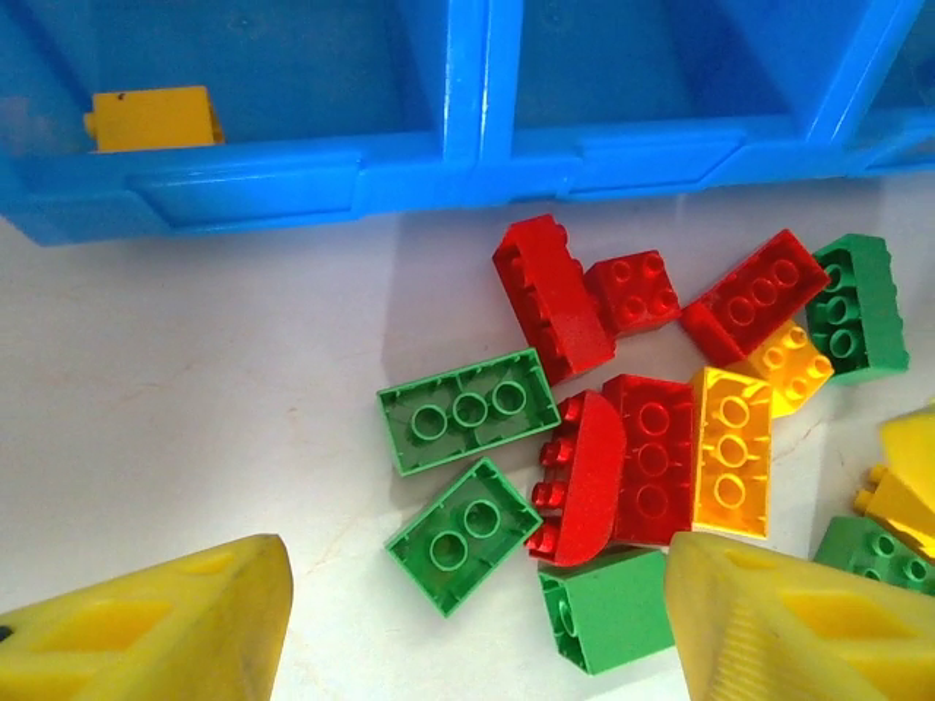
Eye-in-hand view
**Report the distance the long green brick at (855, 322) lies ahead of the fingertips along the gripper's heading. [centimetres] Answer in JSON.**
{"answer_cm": 16.9}

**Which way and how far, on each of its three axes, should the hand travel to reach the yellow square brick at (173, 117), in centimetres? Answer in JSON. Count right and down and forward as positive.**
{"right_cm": -11.0, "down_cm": -5.8, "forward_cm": 15.3}

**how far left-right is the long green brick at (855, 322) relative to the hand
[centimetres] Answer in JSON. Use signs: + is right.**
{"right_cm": 17.2}

